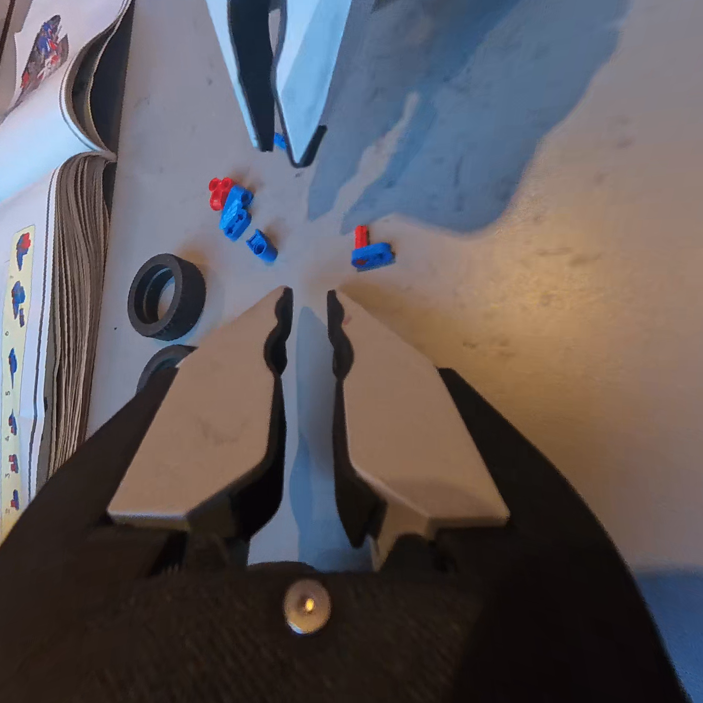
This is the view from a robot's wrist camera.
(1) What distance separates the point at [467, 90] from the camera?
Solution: Approximately 5.6 inches.
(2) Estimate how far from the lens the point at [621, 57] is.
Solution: 4.8 inches, roughly.
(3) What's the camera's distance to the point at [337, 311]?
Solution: Around 4.7 inches.
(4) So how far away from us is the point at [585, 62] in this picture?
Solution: The camera is 5.0 inches from the point at [585, 62].
